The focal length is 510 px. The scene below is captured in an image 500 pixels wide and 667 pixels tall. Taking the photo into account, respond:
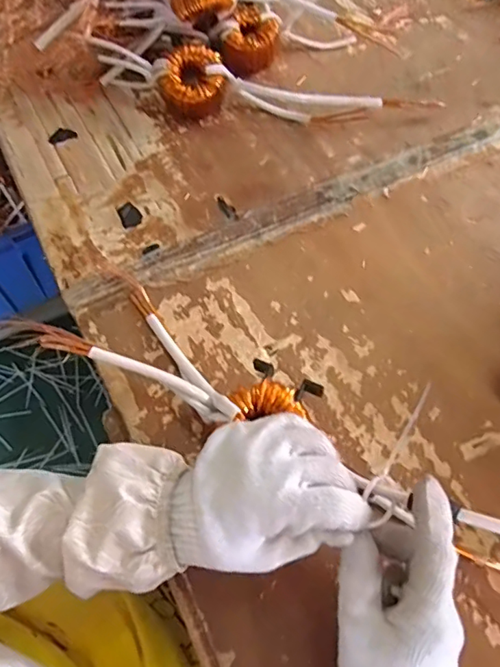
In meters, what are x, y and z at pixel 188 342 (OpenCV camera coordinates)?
(-0.058, 0.008, 0.479)

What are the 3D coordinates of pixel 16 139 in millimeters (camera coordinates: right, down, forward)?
(-281, -233, 610)

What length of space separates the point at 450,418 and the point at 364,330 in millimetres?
110

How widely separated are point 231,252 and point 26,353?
942 mm

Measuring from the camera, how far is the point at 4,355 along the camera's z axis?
4.160ft

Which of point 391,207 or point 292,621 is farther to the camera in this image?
point 391,207

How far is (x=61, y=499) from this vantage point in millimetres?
340

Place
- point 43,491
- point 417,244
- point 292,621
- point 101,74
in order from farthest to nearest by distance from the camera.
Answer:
point 101,74, point 417,244, point 292,621, point 43,491

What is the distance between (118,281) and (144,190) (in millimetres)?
126

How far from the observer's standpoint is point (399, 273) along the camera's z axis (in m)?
0.520

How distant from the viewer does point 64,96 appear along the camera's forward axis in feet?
2.105

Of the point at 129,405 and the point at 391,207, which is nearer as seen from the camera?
the point at 129,405

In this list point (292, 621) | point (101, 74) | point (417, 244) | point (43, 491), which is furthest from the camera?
point (101, 74)

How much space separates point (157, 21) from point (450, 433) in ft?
1.925

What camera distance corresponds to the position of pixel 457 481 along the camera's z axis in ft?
1.383

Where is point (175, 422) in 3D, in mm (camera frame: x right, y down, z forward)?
(-65, 77, 443)

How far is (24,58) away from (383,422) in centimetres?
59.7

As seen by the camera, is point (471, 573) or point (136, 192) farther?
point (136, 192)

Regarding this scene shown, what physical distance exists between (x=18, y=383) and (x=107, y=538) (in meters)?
1.060

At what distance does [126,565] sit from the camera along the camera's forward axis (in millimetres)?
316

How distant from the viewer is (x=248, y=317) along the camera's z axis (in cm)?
49.3

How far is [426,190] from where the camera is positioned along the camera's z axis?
0.572 metres

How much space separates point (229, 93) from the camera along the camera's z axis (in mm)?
642
